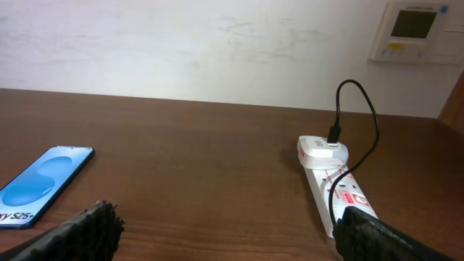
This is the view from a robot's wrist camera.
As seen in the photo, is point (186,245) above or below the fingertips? In the photo, point (186,245) is below the fingertips.
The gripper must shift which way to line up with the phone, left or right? Left, I think.
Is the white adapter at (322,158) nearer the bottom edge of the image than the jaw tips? No.
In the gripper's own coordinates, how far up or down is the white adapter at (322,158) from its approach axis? Shift 11.2 cm down.
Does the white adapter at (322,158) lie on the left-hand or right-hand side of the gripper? Looks like right.
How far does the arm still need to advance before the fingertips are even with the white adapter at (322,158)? About 22.8 cm.
